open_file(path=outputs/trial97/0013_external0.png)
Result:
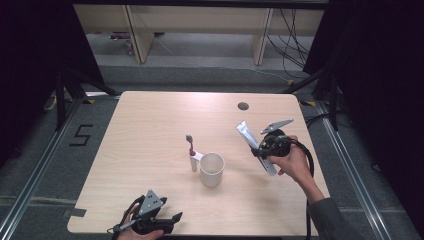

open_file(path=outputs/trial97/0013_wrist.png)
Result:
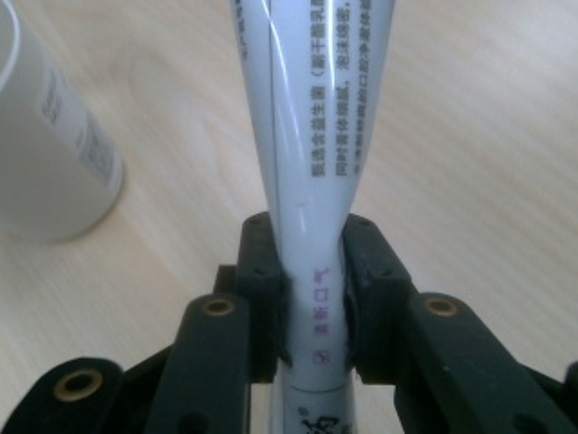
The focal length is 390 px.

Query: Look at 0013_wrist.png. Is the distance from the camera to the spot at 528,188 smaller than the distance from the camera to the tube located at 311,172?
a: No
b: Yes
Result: a
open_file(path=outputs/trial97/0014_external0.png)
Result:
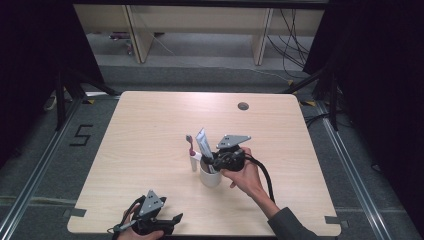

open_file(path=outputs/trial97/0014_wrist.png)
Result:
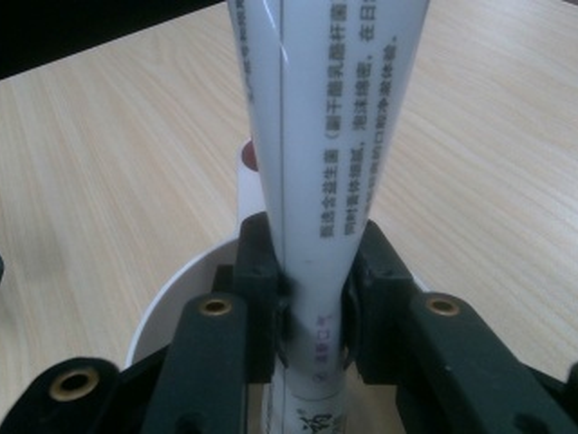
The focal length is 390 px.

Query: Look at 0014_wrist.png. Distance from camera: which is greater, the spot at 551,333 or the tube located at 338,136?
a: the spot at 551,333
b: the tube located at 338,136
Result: a
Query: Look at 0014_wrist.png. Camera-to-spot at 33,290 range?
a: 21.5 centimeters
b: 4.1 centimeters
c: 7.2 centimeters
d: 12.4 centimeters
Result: a
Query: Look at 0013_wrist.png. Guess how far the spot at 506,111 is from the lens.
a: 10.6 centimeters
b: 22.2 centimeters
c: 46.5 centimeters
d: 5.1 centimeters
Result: b
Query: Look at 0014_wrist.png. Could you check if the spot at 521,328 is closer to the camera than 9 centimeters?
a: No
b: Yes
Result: a
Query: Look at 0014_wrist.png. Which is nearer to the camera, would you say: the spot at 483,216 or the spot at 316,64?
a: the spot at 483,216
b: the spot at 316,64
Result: b
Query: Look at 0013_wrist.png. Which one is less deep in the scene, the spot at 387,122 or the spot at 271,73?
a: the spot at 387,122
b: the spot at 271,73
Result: b
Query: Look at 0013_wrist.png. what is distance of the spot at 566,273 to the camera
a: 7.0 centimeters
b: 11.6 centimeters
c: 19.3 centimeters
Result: c
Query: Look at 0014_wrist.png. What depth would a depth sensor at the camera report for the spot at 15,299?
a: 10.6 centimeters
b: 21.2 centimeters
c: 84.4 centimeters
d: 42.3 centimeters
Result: b
